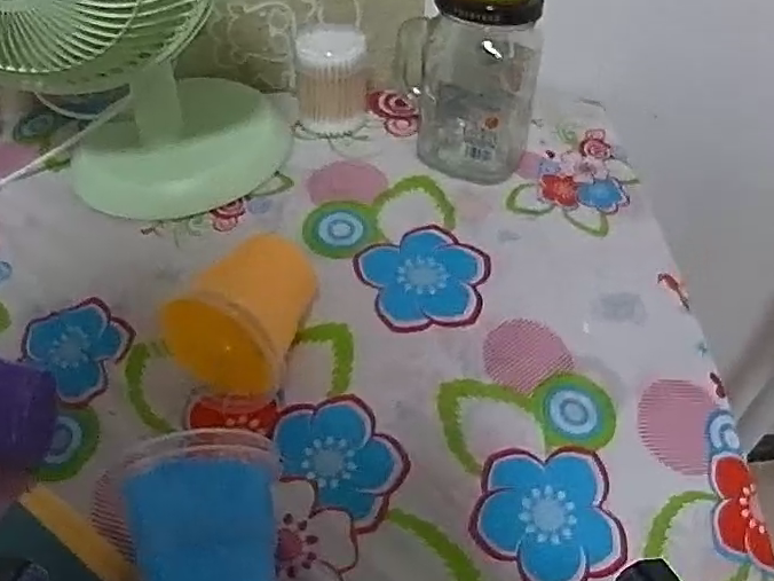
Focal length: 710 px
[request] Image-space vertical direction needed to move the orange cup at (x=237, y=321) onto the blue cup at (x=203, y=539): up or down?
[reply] down
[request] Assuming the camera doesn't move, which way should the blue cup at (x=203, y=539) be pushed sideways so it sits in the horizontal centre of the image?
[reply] right
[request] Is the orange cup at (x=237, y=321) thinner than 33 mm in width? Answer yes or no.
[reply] no
